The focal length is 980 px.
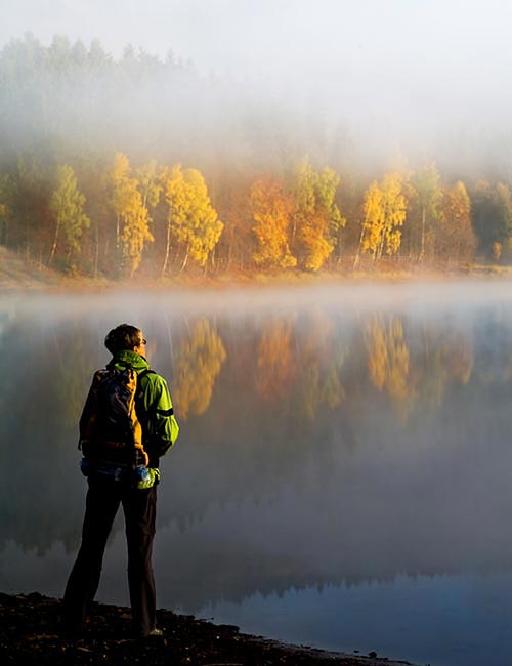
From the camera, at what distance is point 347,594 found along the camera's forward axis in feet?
24.5

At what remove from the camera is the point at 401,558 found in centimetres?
829

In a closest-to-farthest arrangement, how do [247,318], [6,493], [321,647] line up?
1. [321,647]
2. [6,493]
3. [247,318]

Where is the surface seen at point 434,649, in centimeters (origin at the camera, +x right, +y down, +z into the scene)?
(117, 207, 644)

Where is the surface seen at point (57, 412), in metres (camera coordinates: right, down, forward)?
(-3.41, 1.37, 16.88)

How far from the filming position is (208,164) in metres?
77.3

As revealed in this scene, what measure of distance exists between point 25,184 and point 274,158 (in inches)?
1051

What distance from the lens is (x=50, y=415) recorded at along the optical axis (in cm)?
1648

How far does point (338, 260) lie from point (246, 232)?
9.27 metres

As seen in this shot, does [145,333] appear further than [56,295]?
No

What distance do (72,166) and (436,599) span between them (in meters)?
58.5

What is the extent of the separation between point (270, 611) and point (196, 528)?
2.13 meters

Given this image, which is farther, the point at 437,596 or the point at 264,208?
the point at 264,208

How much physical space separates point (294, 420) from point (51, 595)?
9.30m

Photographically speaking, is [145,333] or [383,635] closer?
[383,635]

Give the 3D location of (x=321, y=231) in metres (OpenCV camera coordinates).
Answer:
(4.73, -7.42, 71.38)

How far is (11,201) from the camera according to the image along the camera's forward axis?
58125 mm

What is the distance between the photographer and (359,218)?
7762 cm

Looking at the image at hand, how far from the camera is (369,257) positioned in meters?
77.8

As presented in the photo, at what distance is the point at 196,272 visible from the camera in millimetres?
60625

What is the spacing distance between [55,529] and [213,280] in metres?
53.1

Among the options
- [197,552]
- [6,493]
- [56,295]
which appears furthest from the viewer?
[56,295]

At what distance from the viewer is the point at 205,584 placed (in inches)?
300
